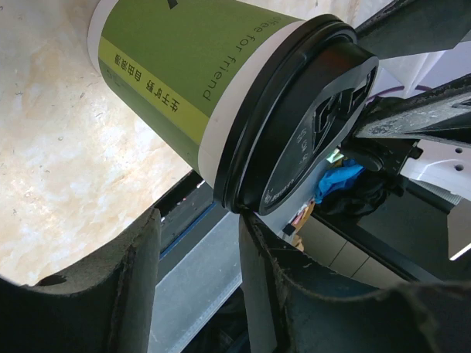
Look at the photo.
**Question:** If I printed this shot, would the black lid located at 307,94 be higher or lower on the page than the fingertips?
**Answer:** higher

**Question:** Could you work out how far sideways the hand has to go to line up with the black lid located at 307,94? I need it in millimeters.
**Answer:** 36 mm right

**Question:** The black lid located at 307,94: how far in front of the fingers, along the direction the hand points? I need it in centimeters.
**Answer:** approx. 0.8 cm

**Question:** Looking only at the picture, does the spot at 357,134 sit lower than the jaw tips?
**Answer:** no

